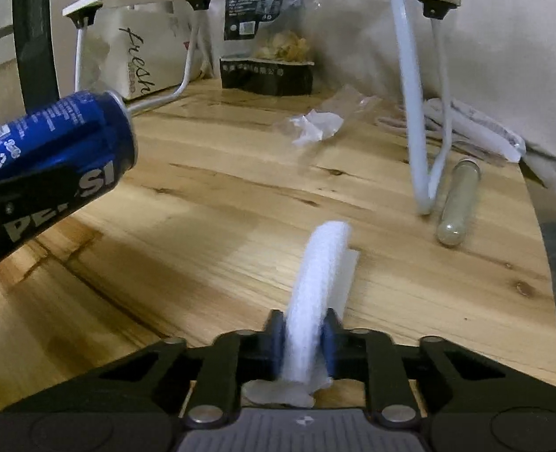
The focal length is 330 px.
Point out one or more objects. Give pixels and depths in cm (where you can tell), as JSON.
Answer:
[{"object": "can", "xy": [48, 150], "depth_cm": 12.3}, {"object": "crumpled wrapper", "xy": [322, 124], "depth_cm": 37.5}, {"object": "glass tube", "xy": [459, 208]}, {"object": "tote bag", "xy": [145, 57], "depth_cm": 57.8}, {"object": "folded white paper towel", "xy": [322, 270], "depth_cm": 13.6}, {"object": "table", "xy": [212, 216], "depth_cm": 25.4}]

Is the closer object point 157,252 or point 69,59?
point 157,252

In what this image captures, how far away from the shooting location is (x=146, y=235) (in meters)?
0.236

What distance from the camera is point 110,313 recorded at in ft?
0.570

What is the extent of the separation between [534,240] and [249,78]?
0.557 meters

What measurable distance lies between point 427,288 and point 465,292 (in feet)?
0.092

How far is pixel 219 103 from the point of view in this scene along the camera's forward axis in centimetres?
54.0

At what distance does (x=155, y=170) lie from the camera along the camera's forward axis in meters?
0.327

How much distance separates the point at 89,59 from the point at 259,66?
1.138 feet

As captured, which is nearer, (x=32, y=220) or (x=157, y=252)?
(x=32, y=220)

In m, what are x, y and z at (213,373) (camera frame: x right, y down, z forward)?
(-0.015, 0.034, 0.070)

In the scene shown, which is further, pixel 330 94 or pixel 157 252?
pixel 330 94

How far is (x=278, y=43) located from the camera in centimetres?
54.6

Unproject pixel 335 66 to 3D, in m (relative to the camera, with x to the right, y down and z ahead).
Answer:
(0.104, -0.307, 0.568)

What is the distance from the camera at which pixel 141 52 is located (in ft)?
1.863

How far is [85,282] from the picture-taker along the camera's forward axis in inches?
7.63

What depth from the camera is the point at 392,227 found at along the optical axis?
0.794ft

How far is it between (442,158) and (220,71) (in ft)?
1.862
